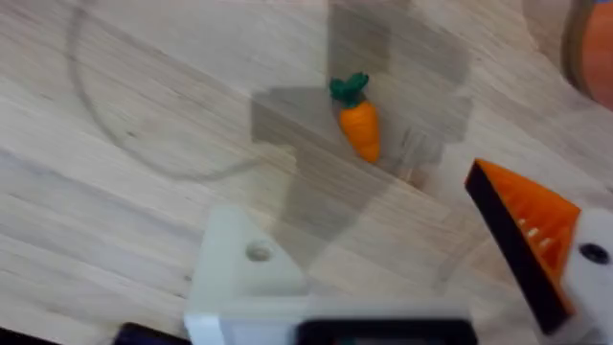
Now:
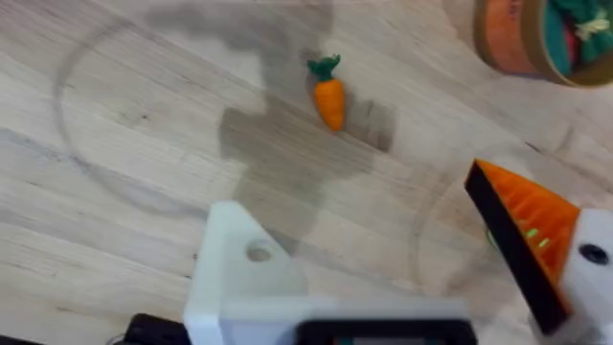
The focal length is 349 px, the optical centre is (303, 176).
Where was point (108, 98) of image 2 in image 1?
[88, 108]
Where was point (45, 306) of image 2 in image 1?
[39, 310]
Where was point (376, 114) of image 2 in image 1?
[413, 144]
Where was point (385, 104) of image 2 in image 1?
[426, 133]
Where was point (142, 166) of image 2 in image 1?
[129, 185]
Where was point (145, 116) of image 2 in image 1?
[131, 133]
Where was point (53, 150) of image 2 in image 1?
[32, 163]
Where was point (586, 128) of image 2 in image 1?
out of view
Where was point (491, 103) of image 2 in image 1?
[571, 139]
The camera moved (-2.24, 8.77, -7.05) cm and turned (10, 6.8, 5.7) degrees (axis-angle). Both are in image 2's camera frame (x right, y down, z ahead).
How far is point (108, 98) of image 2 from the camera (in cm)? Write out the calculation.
In image 1: (88, 108)
Lens distortion: small
Corrected for the turn = (88, 108) rotated by (-10, -6.8, -5.7) degrees = (26, 192)
Parallax in y = 192 − 98 = 94 px
Pixels from centre = 192 − 176 = 16 px
Depth = (focal length × move down − pixels from centre × move ahead) / parallax = (349 × 8.77 − 16 × (-7.05)) / 94 = (3060.73 − (-112.8)) / 94 = 3173.53 / 94 = 33.8 cm
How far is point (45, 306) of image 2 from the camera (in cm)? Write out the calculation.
In image 1: (39, 310)
Lens distortion: small
Corrected for the turn = (39, 310) rotated by (-10, -6.8, -5.7) degrees = (-44, 441)
Parallax in y = 441 − 306 = 135 px
Pixels from centre = 441 − 176 = 265 px
Depth = (focal length × move down − pixels from centre × move ahead) / parallax = (349 × 8.77 − 265 × (-7.05)) / 135 = (3060.73 − (-1868.25)) / 135 = 4928.98 / 135 = 36.5 cm
